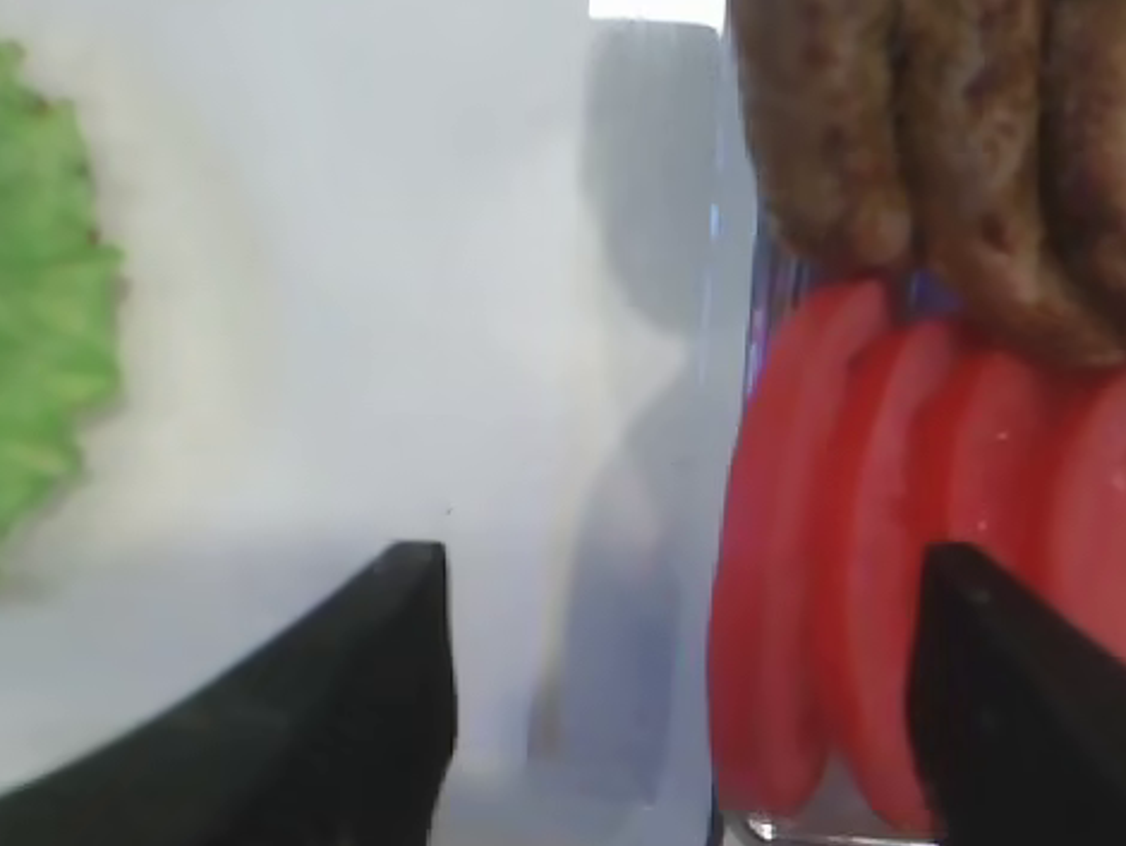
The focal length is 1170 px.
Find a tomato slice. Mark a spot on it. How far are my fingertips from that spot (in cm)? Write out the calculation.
Where the fingertips would meet: pixel (682, 630), depth ≈ 12.2 cm
Tomato slice: pixel (767, 732), depth ≈ 15.8 cm
Forward = object depth - fingertip depth = 15.8 - 12.2 = 3.6 cm
Right of the fingertips ≈ 1.1 cm
Down from the fingertips ≈ 2.1 cm
Straight-line distance = sqrt(forward^2 + right^2 + down^2) = sqrt(3.6^2 + 1.1^2 + 2.1^2) = 4.3 cm
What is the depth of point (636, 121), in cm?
22.0
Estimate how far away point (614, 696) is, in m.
0.227
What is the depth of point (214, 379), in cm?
22.4
